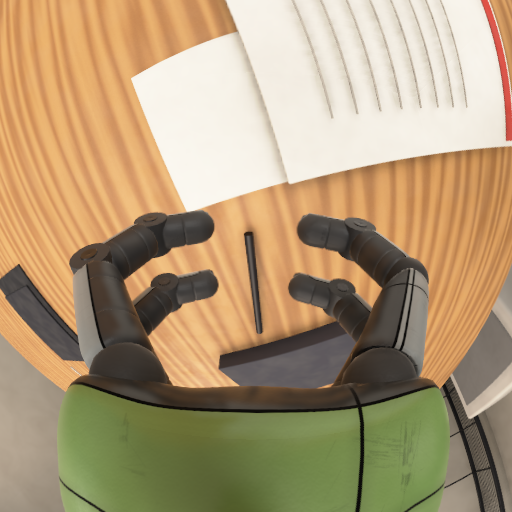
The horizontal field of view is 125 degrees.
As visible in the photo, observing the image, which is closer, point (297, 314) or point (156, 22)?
point (156, 22)

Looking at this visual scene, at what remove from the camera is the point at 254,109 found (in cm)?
20.8

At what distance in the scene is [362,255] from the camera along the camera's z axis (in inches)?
3.60

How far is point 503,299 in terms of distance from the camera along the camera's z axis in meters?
0.789

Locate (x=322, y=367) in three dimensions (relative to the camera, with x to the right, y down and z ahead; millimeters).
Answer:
(132, 221, 415)

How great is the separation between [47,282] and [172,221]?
0.473 m

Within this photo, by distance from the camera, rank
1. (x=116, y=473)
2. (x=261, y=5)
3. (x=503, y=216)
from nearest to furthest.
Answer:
(x=116, y=473), (x=261, y=5), (x=503, y=216)

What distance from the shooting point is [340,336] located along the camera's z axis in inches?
14.07

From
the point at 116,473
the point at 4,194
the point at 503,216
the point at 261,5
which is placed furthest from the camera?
the point at 503,216

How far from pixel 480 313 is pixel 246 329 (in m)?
0.630

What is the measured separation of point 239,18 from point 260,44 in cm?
3.8

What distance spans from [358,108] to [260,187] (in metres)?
0.141

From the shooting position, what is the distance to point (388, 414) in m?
0.027

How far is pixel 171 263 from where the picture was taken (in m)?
0.317

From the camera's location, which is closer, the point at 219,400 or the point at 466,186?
the point at 219,400

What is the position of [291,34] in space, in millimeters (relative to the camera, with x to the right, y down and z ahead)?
(34, -213, 151)

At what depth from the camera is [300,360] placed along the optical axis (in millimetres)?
396

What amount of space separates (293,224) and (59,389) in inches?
118.05

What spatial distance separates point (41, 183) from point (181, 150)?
24.5 cm

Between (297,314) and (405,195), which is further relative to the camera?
(297,314)

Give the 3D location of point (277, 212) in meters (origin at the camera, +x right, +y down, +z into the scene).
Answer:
(0.026, -0.052, 0.275)

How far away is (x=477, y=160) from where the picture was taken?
0.215m

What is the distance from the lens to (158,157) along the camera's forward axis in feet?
0.772
